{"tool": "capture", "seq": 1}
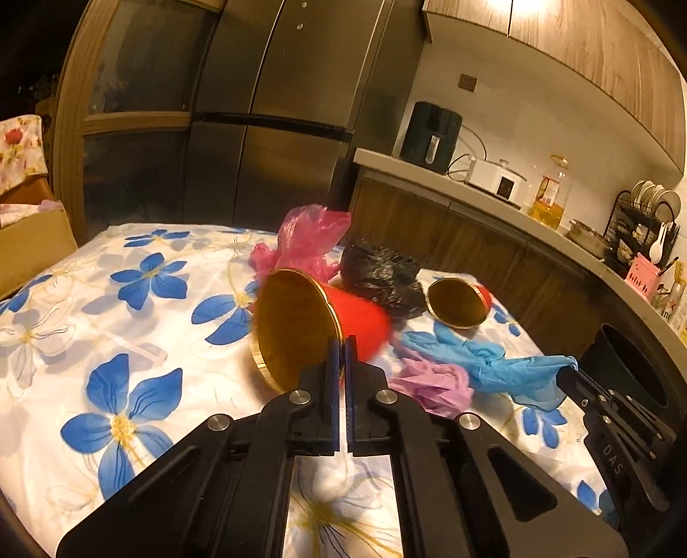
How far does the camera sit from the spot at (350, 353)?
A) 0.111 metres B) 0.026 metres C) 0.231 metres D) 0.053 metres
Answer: A) 0.111 metres
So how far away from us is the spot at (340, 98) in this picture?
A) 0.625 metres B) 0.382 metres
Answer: A) 0.625 metres
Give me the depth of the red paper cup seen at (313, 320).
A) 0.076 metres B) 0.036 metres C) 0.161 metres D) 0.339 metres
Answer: C) 0.161 metres
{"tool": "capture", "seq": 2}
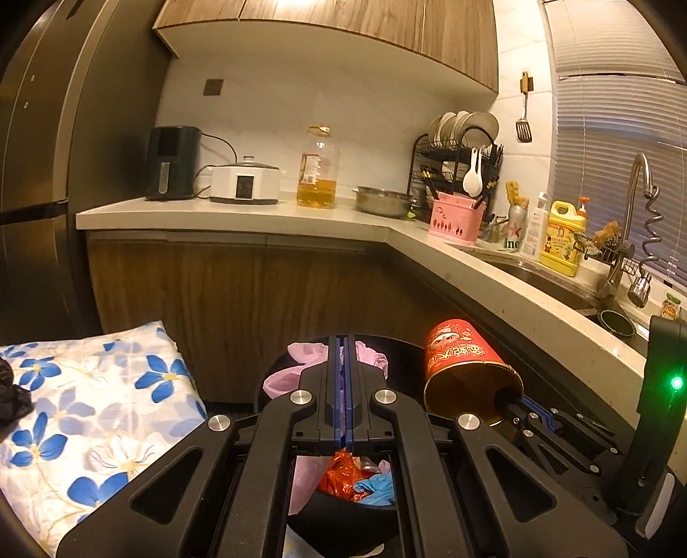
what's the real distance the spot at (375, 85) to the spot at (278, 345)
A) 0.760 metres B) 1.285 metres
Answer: B) 1.285 metres
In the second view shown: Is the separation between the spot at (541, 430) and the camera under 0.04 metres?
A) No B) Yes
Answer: A) No
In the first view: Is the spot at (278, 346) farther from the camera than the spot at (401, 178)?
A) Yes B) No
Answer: B) No
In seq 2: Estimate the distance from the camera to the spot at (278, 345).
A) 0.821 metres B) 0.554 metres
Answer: A) 0.821 metres
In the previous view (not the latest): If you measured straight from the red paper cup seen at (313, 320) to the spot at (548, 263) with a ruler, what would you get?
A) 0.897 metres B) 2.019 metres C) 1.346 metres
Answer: A) 0.897 metres
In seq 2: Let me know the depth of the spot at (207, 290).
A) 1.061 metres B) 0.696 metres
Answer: B) 0.696 metres
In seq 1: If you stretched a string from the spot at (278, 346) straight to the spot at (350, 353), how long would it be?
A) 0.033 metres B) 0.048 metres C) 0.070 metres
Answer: C) 0.070 metres
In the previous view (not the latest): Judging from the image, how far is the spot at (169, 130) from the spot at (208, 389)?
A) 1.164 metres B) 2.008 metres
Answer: A) 1.164 metres
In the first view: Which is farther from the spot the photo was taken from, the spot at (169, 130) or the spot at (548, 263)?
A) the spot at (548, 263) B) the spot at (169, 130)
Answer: B) the spot at (169, 130)
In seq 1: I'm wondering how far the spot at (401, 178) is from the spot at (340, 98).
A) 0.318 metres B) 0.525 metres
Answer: A) 0.318 metres
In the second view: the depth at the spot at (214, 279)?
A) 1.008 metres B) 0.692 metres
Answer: B) 0.692 metres
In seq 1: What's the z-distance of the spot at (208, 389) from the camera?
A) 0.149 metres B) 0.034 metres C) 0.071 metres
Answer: A) 0.149 metres
